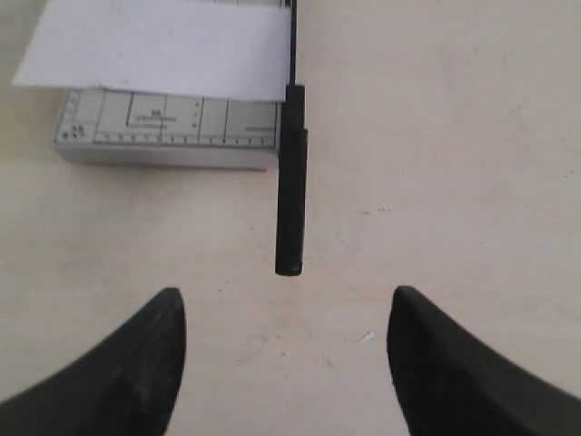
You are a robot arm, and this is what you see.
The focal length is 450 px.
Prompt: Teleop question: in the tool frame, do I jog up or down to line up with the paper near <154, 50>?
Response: In gripper coordinates, the vertical direction toward the paper near <154, 50> is up.

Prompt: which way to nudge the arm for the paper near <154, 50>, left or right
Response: Left for the paper near <154, 50>.

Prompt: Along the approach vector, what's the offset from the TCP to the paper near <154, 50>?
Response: 311 mm in the pointing direction.

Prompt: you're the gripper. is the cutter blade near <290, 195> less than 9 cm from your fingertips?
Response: no

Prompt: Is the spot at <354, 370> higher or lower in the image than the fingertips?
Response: In the image, the spot at <354, 370> appears lower than the fingertips.

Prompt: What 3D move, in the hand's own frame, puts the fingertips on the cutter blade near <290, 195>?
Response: Move the gripper 4 mm right, 29 mm down and 174 mm forward.

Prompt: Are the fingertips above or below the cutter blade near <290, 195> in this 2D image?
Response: In the 2D image, the fingertips are below the cutter blade near <290, 195>.

